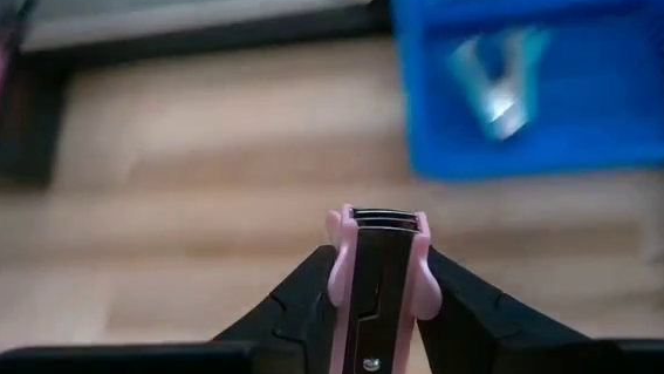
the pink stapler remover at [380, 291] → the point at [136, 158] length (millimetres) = 230
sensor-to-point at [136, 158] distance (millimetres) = 262
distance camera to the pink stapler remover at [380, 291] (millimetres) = 89
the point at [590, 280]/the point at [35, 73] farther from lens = point at [35, 73]
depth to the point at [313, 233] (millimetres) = 224
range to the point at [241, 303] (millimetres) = 221
